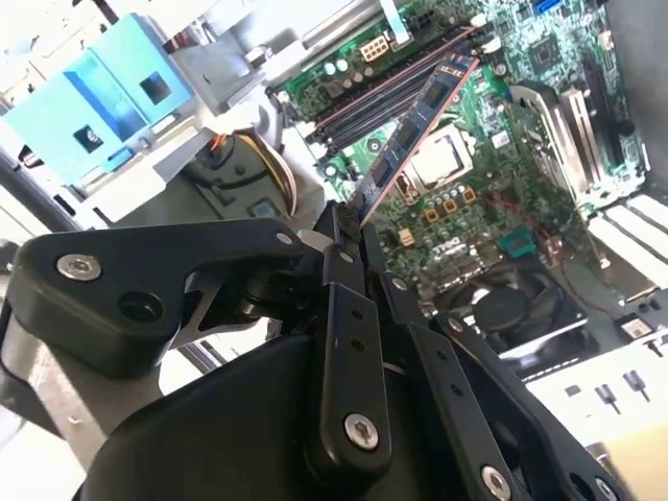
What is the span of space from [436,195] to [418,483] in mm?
330

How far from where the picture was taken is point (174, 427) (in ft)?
0.188

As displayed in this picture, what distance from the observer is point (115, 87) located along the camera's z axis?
0.187 m

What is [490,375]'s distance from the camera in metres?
0.098

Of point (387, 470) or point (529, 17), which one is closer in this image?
point (387, 470)

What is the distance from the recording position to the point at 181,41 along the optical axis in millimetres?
217

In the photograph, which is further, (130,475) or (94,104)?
(94,104)

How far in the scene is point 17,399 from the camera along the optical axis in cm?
7.4

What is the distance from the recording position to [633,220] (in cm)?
35.7

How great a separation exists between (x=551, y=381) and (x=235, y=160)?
0.989ft

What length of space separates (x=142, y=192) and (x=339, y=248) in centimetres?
14.1

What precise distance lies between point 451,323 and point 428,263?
1.003 ft

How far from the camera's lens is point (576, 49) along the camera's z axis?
0.317 m

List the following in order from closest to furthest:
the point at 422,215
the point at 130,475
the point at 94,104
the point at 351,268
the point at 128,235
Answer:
1. the point at 130,475
2. the point at 128,235
3. the point at 351,268
4. the point at 94,104
5. the point at 422,215

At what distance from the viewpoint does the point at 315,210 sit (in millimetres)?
344

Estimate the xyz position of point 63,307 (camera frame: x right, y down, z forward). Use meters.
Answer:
(-0.041, 0.009, 0.063)

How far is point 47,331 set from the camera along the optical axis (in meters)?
0.064

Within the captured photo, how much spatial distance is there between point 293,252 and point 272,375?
0.131 ft

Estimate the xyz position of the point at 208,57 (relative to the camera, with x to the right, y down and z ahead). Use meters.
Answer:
(-0.071, -0.109, 0.233)

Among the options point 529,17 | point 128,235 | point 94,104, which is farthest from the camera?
point 529,17

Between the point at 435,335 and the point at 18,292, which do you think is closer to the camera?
the point at 18,292

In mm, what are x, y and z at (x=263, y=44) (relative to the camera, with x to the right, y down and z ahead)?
(-55, -164, 327)

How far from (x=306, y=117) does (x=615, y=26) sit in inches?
9.52
